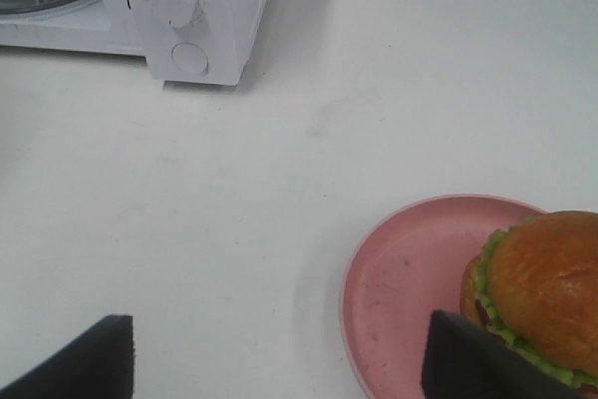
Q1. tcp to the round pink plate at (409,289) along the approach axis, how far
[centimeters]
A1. About 23.1 cm

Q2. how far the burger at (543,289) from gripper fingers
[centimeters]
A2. About 20.4 cm

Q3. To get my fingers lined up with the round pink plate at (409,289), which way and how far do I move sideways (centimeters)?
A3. Right by 10.3 cm

